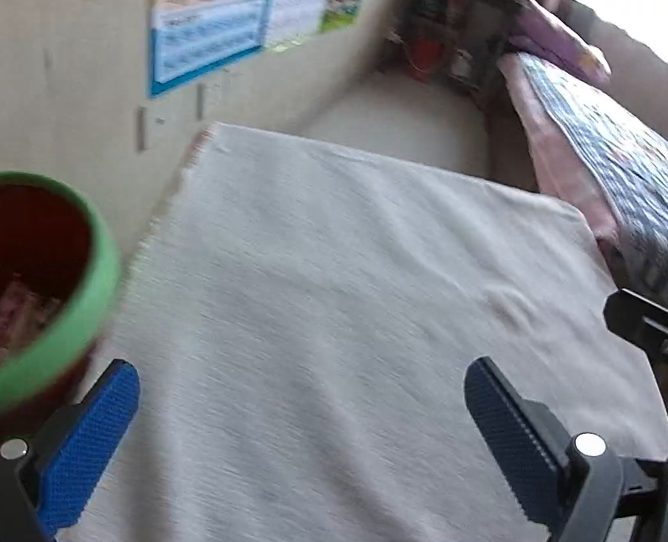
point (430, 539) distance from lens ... 20.1 centimeters
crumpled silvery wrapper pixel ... Not in the image
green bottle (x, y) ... Not in frame
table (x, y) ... (339, 296)
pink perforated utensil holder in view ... No
